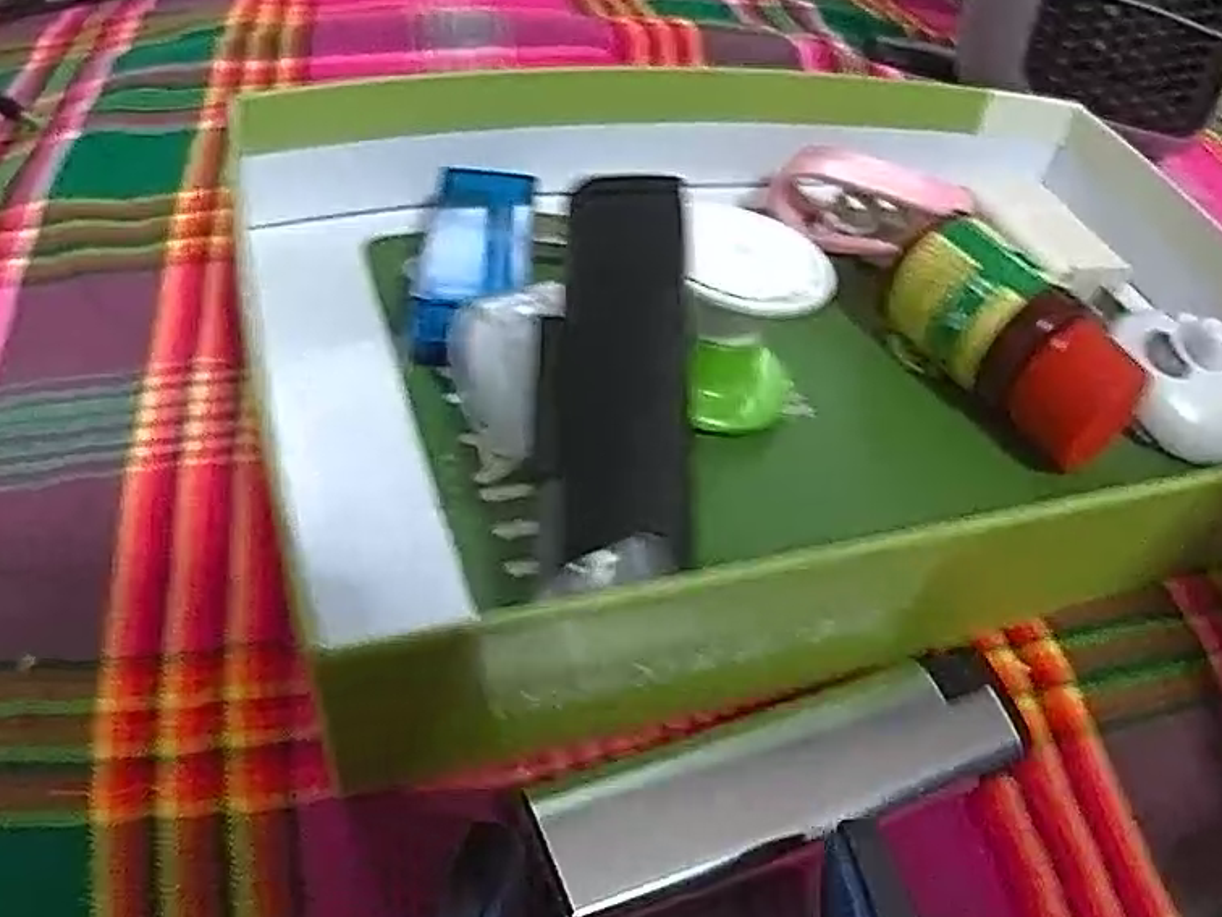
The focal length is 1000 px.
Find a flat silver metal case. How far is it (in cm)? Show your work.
Position in the image: (765, 788)
Edges: (754, 716), (798, 841)
Size in the image = √((798 - 754)² + (841 - 716)²) = 133 px
Real size ≈ 1.8 cm
Depth = focal length × real size / size in the image = 1000 × 1.8 / 133 = 13.5 cm
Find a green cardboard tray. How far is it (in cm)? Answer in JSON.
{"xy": [831, 608], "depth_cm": 13.5}
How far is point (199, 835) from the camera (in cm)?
12.2
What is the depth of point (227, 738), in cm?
13.1
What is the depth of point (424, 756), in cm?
12.6
